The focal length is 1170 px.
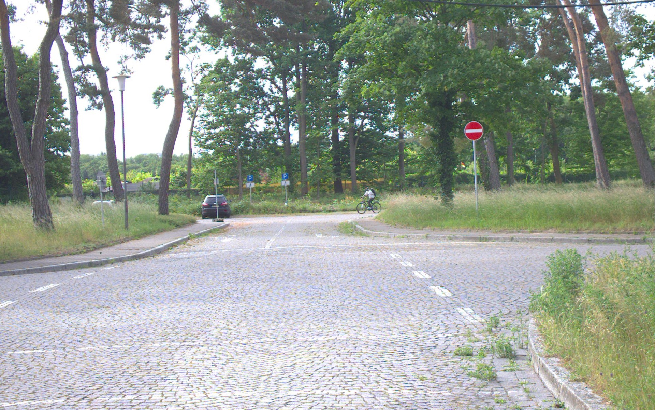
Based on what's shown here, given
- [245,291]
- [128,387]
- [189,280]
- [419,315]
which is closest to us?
[128,387]

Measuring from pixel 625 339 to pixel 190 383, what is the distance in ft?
10.9

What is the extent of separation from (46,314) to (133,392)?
22.5 ft

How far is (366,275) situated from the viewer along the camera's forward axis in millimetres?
19514

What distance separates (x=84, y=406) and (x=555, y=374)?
346 cm

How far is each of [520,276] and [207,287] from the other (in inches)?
195

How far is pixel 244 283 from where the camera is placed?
18.8 m

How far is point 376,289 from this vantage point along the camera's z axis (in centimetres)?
1686

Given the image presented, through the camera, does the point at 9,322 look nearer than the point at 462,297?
Yes

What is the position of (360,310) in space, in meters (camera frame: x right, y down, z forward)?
(0.42, 1.32, 14.14)

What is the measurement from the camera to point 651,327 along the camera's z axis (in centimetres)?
814

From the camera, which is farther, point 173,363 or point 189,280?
point 189,280

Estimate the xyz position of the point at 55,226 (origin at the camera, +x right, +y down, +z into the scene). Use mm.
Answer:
(-7890, 738, 34183)

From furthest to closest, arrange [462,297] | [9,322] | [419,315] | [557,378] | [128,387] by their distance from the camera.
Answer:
[462,297] → [9,322] → [419,315] → [128,387] → [557,378]

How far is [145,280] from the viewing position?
66.0 feet

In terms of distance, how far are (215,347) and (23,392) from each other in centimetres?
257

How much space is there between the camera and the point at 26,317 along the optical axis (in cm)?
1485

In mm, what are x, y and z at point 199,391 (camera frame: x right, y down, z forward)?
(-959, 1433, 8887)

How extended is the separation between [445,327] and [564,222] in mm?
21140

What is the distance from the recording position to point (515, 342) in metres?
10.1

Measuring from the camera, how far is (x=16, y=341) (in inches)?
492

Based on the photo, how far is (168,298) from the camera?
54.6 ft

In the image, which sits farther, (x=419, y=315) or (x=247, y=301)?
(x=247, y=301)
